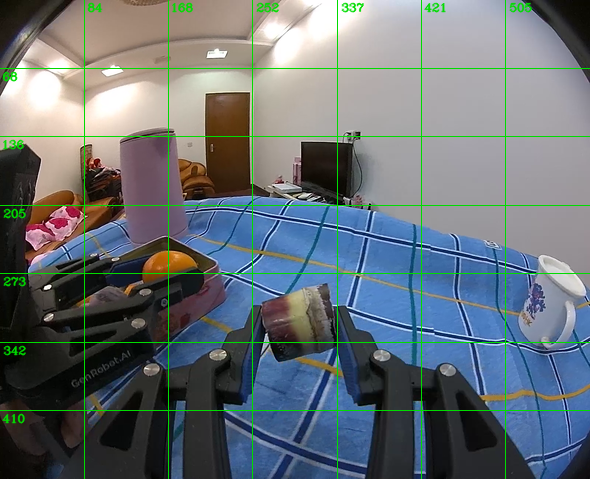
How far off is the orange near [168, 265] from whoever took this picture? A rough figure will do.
13 cm
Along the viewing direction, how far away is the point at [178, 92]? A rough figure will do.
299 cm
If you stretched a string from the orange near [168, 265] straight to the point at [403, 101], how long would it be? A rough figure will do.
167 cm
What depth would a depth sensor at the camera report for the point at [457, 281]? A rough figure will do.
27 cm
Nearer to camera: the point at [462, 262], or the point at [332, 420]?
the point at [332, 420]
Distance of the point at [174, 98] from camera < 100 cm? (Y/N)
N
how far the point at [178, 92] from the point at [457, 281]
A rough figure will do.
477 cm
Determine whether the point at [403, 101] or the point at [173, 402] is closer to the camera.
the point at [173, 402]
